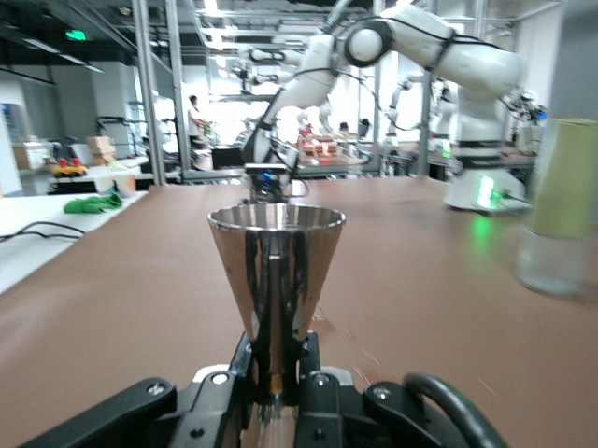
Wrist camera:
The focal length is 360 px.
**i need the depth for the surface at (375, 408)**
10.5 centimeters

**dist the surface at (222, 363) to the surface at (337, 159)?**
215.4 centimeters

**Find the depth of the surface at (549, 322).**
43.2 centimeters

**What distance is the surface at (123, 234) from the camera at?**
83.6 centimeters

**Can you tell me whether the surface at (337, 159) or the surface at (222, 363) is closer to the camera?**
the surface at (222, 363)

**what is distance of the surface at (532, 262) to the camera**
51.1 centimeters

